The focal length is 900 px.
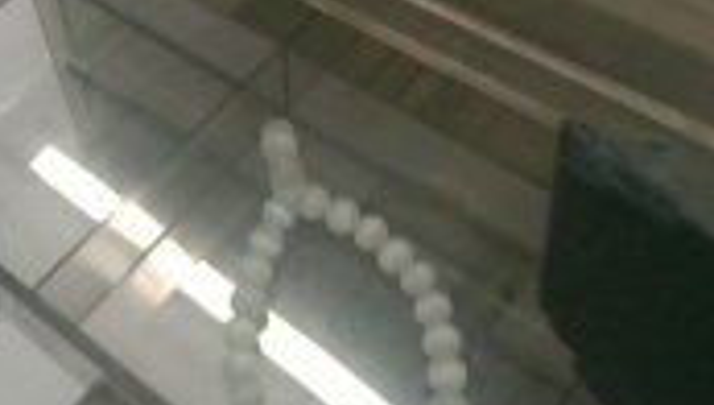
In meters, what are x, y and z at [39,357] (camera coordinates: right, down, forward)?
(-0.081, 0.040, 0.221)

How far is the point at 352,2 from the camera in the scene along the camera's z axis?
14.9 cm

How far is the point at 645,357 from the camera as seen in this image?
9.1 centimetres

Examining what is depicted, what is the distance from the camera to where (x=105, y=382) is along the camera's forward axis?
0.120 metres

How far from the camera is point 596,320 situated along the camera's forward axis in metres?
0.098

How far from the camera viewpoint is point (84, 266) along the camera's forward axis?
9.14 inches

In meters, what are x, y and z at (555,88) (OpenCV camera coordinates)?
(0.029, -0.017, 0.143)

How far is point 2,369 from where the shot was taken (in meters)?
0.218

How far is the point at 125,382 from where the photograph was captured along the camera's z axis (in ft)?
0.376

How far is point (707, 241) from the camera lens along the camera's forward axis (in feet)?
0.270

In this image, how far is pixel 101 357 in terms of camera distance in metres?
0.116
